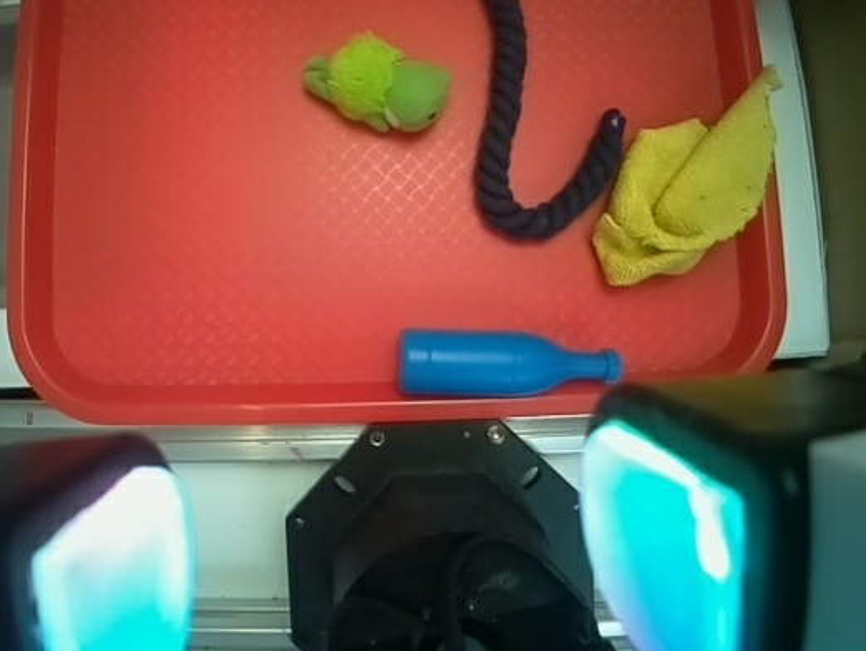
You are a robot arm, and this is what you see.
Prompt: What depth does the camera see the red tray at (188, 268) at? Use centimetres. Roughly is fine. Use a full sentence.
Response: The red tray at (188, 268) appears at a camera distance of 29 cm.

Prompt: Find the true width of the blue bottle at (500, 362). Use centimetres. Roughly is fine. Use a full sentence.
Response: The width across the blue bottle at (500, 362) works out to 3 cm.

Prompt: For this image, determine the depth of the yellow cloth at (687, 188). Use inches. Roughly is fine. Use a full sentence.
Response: From the viewpoint of this photo, the yellow cloth at (687, 188) is 11 in away.

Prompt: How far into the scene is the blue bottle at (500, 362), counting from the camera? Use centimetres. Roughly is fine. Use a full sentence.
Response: Seen from the camera, the blue bottle at (500, 362) lies at a depth of 26 cm.

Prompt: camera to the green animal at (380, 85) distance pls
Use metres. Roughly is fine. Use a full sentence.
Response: The depth of the green animal at (380, 85) is 0.26 m.

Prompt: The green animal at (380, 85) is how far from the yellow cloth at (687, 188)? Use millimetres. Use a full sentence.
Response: The segment joining the yellow cloth at (687, 188) and the green animal at (380, 85) has a length of 166 mm.

